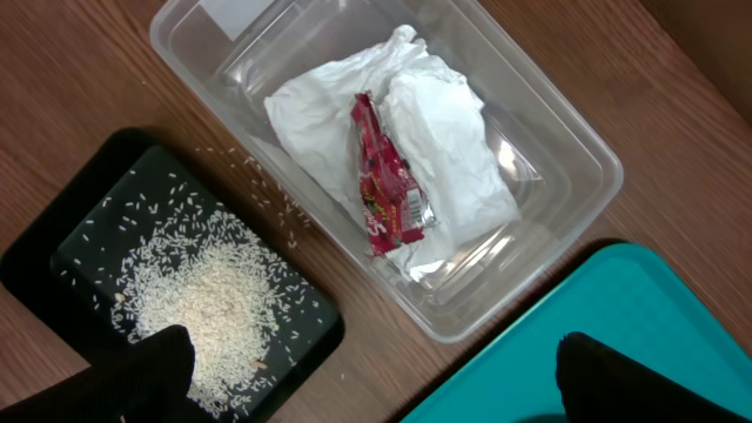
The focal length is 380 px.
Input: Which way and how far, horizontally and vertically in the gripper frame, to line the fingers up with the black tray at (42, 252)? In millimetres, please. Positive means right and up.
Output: -316, -118
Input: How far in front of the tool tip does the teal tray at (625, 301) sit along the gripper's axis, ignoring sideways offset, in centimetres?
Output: 22.9
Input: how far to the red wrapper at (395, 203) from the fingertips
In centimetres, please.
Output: 23.0
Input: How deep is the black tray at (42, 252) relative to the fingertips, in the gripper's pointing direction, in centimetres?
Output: 23.2
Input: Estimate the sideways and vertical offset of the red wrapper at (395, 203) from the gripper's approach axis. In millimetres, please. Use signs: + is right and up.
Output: 15, -62
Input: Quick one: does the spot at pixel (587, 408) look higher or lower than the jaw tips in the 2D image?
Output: lower
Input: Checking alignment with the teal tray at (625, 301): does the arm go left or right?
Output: right
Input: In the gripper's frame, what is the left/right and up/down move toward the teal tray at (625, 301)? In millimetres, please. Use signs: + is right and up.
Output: 246, -173
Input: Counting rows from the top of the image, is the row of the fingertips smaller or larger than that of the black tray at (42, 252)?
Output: larger
